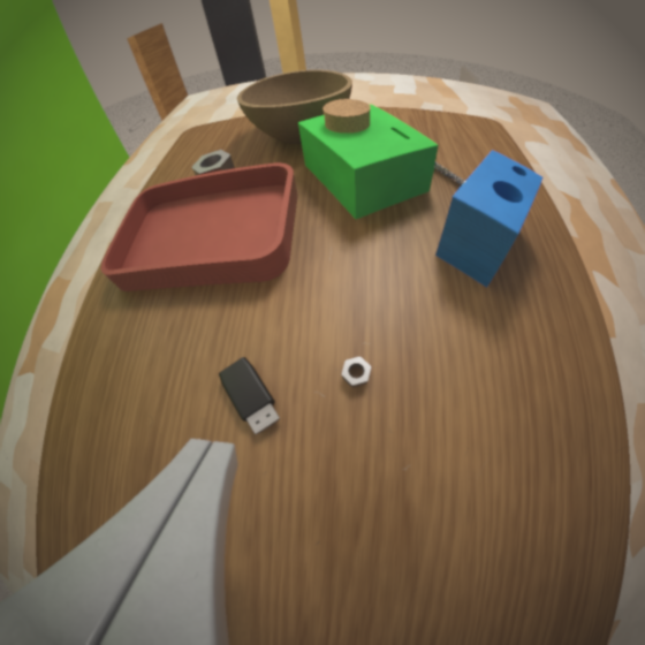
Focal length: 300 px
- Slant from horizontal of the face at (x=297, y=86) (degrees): 70°
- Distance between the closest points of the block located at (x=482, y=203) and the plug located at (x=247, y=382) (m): 0.13 m
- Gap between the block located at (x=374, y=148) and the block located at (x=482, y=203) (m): 0.03 m
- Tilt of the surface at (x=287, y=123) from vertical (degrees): 22°
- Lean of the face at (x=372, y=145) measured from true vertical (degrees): 90°
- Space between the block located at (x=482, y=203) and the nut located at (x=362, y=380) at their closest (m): 0.09 m
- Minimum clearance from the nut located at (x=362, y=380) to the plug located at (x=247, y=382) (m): 0.04 m
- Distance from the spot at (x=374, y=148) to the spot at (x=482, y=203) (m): 0.08 m
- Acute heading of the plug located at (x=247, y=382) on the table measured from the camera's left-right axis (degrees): 55°
